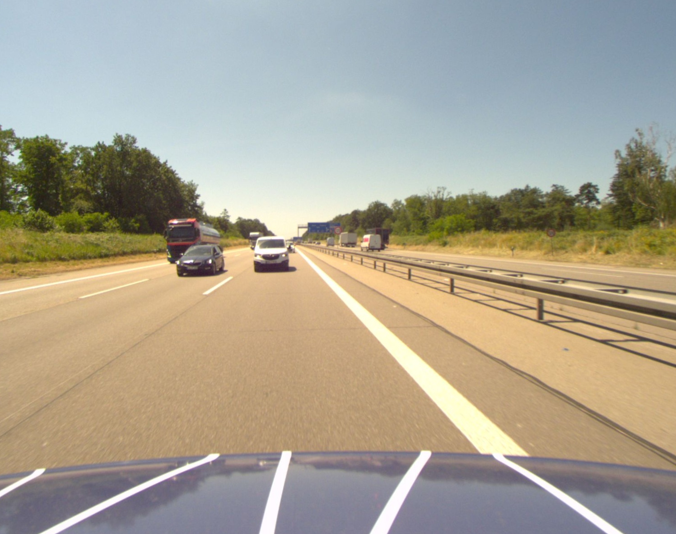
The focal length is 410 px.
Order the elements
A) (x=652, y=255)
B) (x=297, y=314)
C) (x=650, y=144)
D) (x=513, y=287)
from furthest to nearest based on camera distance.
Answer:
1. (x=650, y=144)
2. (x=652, y=255)
3. (x=297, y=314)
4. (x=513, y=287)

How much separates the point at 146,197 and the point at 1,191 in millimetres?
21588

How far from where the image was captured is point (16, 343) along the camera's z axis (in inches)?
262

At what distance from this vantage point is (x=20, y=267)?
70.1 ft

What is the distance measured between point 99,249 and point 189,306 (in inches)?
1089

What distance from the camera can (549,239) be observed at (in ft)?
145

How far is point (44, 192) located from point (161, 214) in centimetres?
2022

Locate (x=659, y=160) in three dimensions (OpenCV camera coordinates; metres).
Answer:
(39.46, -13.59, 56.77)

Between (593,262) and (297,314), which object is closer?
(297,314)

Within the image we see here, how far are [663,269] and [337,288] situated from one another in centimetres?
2403

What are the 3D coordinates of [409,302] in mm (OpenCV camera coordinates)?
(1674, 870, 10826)

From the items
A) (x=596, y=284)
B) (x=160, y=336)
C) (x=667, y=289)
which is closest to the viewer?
(x=160, y=336)

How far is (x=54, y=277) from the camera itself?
2112cm

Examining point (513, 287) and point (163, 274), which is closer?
point (513, 287)

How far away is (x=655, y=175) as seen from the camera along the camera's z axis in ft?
192

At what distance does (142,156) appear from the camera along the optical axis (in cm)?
6535

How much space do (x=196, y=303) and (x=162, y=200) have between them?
64.8 metres

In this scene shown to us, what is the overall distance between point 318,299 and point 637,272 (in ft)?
69.5

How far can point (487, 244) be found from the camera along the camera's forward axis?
55.3m

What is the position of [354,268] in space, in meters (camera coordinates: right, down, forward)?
(0.64, 0.06, 22.57)

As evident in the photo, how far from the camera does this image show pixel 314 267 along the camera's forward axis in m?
23.6

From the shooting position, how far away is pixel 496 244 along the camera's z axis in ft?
175

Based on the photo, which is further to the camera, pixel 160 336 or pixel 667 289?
pixel 667 289
